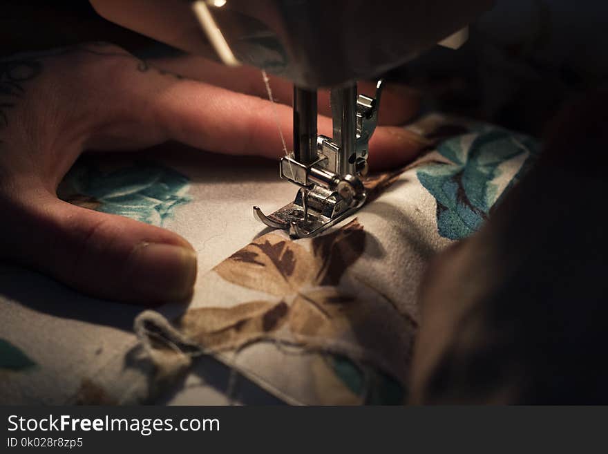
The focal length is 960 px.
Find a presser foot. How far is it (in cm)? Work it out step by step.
Location: (313, 214)
Edges: (258, 220), (364, 202)
Size in the image = √((364 - 258)² + (220 - 202)²) = 108 px
Physical size ≈ 2.8 cm
Depth = focal length × physical size / size in the image = 960 × 2.8 / 108 = 24.9 cm
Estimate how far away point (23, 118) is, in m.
0.27
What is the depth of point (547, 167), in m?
0.20
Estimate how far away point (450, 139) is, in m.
0.30
